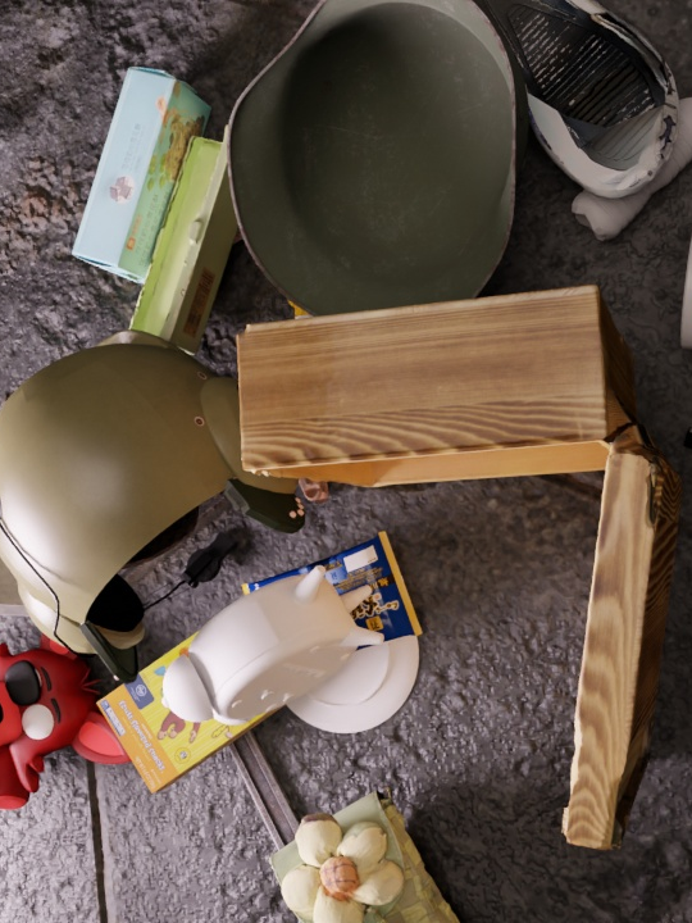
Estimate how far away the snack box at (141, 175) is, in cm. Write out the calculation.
Endpoints: (173, 77), (100, 269)
Real size ≈ 18.1 cm
Apparent size = √((173 - 100)² + (269 - 77)²) = 205 px
Focal length ≈ 1180 px
Depth = focal length × real size / apparent size = 1180 × 18.1 / 205 = 104.2 cm
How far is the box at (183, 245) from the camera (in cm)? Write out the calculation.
Endpoints: (223, 144), (158, 338)
Real size ≈ 17.5 cm
Apparent size = √((223 - 158)² + (338 - 144)²) = 205 px
Depth = focal length × real size / apparent size = 1180 × 17.5 / 205 = 100.7 cm
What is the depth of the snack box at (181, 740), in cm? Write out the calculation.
Endpoints: (151, 792), (270, 710)
Real size ≈ 12.2 cm
Apparent size = √((270 - 151)² + (792 - 710)²) = 145 px
Depth = focal length × real size / apparent size = 1180 × 12.2 / 145 = 99.3 cm
